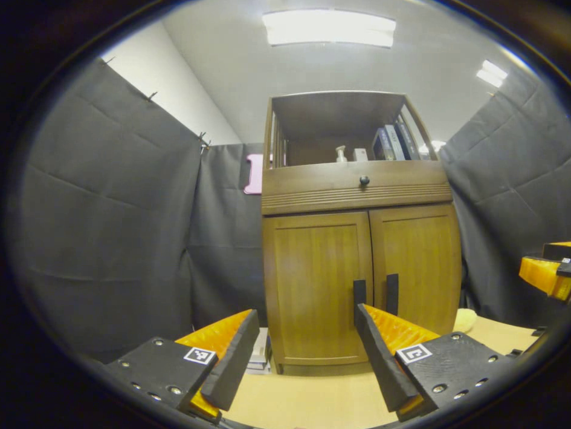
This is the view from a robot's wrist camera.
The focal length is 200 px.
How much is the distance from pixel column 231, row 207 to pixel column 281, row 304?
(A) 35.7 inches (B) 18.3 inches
A
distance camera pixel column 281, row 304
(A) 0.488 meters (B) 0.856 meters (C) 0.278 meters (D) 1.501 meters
A
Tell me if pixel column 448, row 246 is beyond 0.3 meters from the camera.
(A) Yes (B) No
A
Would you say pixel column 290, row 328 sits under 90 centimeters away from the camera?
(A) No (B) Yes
B
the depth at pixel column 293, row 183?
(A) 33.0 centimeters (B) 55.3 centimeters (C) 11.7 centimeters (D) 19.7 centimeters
B
